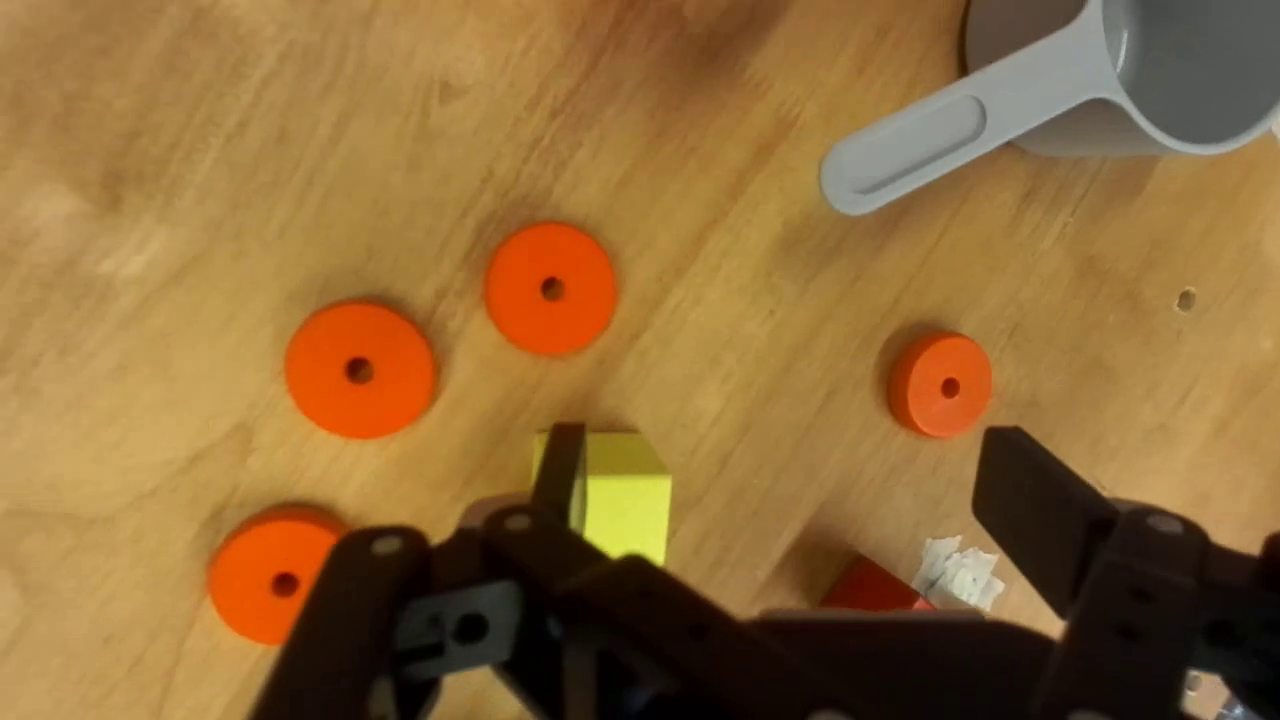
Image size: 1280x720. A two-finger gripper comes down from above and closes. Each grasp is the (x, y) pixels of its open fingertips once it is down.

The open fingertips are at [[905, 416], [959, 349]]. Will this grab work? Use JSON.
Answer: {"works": false, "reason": "too_narrow"}

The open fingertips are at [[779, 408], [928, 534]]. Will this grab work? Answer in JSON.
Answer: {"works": false, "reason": "misses"}

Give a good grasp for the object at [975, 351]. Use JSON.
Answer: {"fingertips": [[908, 462], [955, 300]]}

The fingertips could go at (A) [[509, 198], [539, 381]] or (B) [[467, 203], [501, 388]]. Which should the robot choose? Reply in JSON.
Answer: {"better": "A", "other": "slips"}

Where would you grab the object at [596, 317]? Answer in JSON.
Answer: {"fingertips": [[519, 384], [574, 190]]}

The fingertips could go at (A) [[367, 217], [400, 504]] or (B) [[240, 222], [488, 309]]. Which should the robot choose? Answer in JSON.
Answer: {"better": "A", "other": "slips"}

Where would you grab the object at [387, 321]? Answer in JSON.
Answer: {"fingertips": [[244, 336], [470, 395]]}

